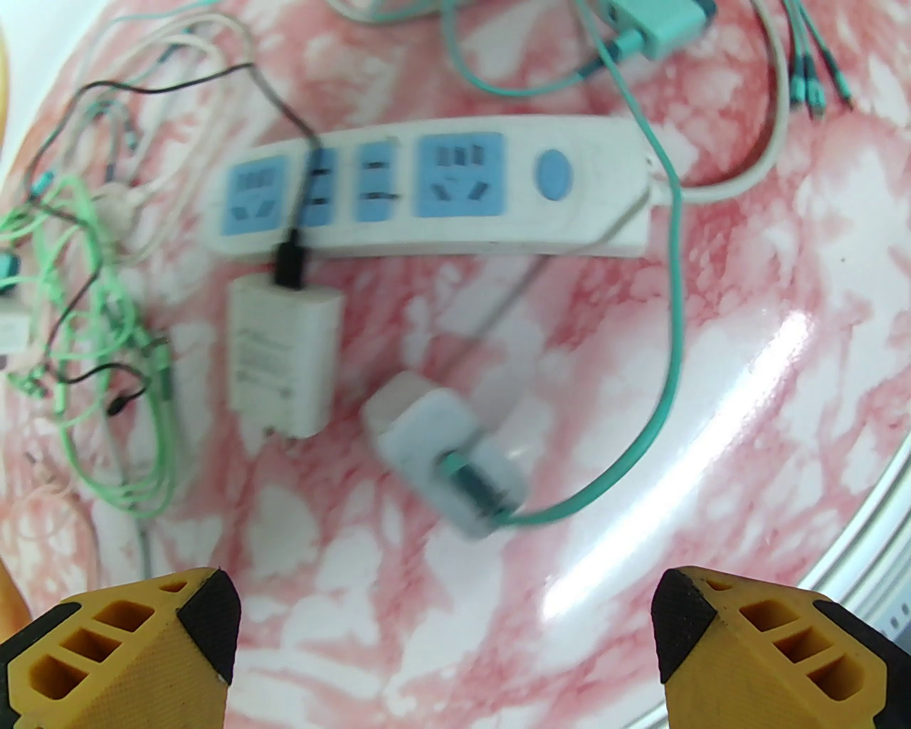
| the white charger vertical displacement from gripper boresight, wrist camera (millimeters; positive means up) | 3 |
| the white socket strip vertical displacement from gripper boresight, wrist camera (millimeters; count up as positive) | 63 |
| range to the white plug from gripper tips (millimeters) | 53 |
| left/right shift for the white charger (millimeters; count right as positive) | -52 |
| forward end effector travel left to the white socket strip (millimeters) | 115 |
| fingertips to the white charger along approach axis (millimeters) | 103 |
